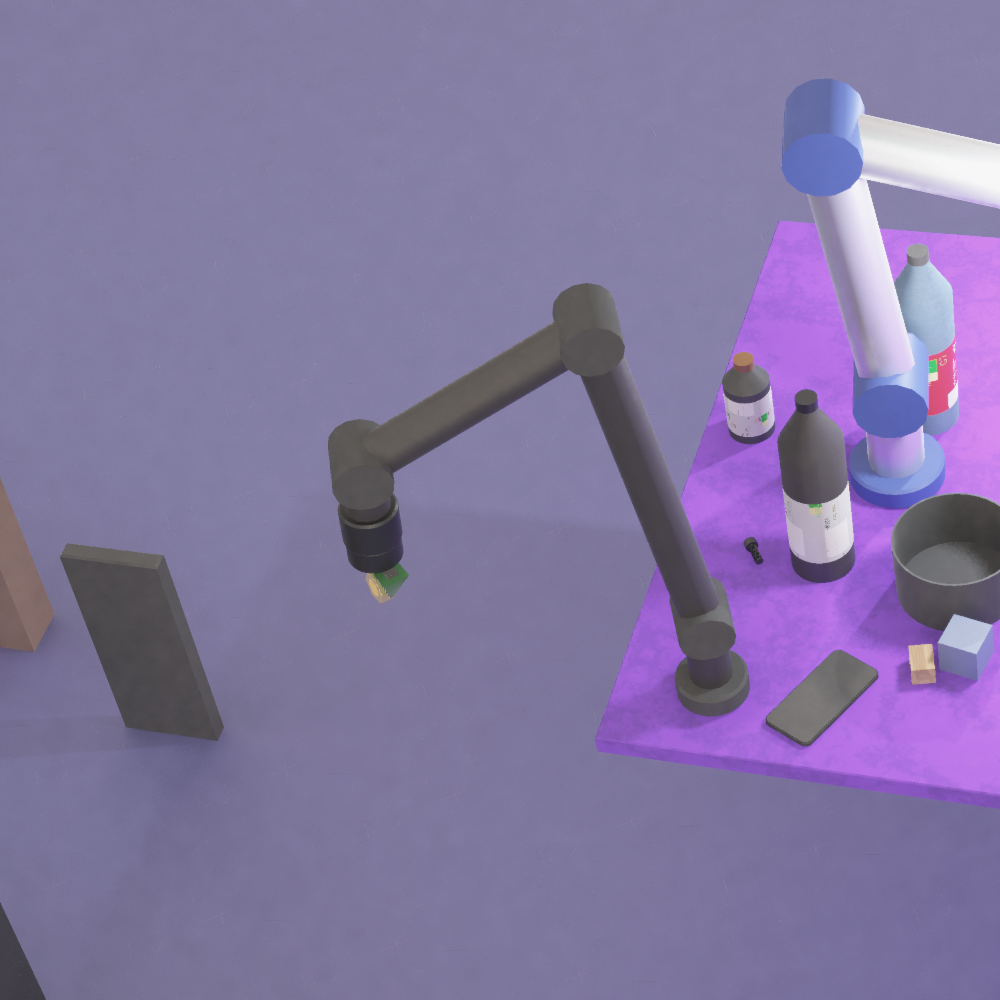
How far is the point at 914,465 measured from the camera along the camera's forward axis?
12.795 ft

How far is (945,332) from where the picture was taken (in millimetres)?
3879

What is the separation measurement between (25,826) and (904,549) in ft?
6.139

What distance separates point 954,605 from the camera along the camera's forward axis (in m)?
3.703

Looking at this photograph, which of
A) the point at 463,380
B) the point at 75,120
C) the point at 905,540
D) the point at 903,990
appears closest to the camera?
the point at 463,380

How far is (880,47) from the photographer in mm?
6139

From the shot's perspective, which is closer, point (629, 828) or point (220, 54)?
point (629, 828)

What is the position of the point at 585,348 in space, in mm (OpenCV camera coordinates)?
(98, -174, 3233)

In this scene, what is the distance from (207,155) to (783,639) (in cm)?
283.4

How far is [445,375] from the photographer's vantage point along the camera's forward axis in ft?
18.424

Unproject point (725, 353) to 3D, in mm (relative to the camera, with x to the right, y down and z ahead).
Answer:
(444, -289, 5534)

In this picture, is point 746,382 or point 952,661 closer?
point 952,661

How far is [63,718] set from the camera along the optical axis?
512.8 cm

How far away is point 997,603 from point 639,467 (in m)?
0.614

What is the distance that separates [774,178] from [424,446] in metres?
2.710

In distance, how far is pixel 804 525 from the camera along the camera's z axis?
148.31 inches

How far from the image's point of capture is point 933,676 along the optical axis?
3679 millimetres
